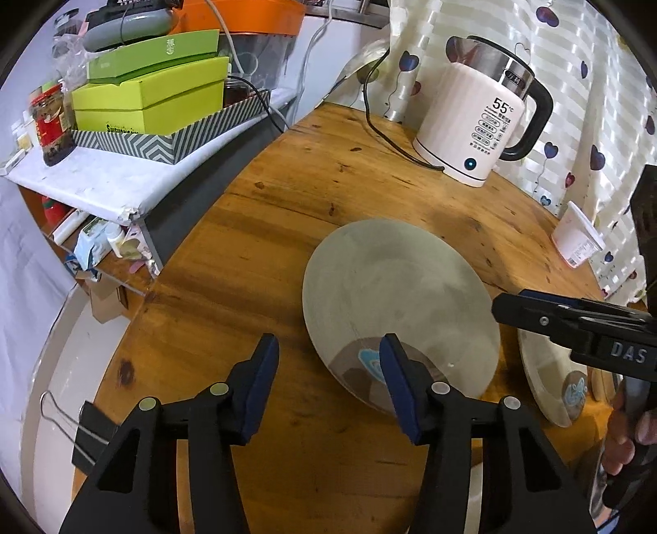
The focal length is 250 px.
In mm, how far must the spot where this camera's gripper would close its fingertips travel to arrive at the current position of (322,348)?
8

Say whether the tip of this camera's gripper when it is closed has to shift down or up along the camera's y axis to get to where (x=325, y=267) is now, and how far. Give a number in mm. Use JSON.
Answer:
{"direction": "up", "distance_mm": 40}

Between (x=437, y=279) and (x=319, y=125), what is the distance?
297 millimetres

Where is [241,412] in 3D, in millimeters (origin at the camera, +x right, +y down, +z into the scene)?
(-25, 41, 64)

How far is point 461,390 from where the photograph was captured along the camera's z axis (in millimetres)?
124

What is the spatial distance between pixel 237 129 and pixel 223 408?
1.164ft

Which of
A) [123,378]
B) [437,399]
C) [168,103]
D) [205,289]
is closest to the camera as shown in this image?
[437,399]

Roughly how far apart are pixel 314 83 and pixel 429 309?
0.544m

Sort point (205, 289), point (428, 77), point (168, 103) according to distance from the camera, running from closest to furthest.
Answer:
1. point (205, 289)
2. point (168, 103)
3. point (428, 77)

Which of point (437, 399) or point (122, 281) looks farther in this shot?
point (122, 281)

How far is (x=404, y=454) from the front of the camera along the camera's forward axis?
0.115m

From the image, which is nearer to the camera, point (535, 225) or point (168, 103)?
point (168, 103)

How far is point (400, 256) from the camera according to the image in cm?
18.1

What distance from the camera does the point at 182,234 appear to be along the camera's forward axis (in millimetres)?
297

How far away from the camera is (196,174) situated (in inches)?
10.42

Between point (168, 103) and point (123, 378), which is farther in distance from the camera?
point (168, 103)

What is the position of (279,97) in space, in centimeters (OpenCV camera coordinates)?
(-9.4, -36.0, 41.0)

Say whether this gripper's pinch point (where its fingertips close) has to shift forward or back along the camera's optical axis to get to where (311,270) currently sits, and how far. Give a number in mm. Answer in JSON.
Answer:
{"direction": "forward", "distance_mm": 20}

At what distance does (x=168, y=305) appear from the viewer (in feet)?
0.448

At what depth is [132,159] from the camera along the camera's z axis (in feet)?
0.704

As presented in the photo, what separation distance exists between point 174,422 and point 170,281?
11.4cm

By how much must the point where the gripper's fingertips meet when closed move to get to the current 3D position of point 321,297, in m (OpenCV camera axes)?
(-0.002, -0.022, 0.013)

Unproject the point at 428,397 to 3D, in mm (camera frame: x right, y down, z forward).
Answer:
(33, 39, 70)

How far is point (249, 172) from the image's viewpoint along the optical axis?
22.7 cm

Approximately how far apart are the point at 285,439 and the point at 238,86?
431mm

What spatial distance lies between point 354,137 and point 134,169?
300 mm

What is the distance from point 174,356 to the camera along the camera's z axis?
120 millimetres
